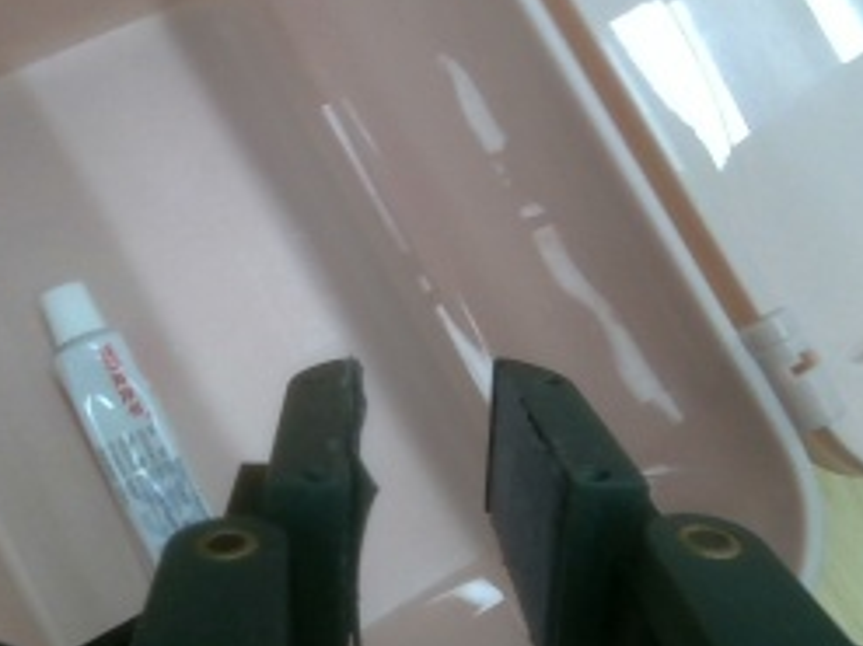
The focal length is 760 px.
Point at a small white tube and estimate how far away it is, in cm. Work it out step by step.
Position in the image: (124, 438)
Edge pixels: (84, 436), (156, 400)
Span in pixels = √((156 − 84)² + (436 − 400)²) = 80 px
Real span ≈ 2.3 cm
Distance from the camera = focal length × real span ÷ span in pixels = 760 × 2.3 ÷ 80 = 21.8 cm
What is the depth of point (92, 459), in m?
0.229
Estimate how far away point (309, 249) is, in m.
0.246
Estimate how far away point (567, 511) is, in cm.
7.5
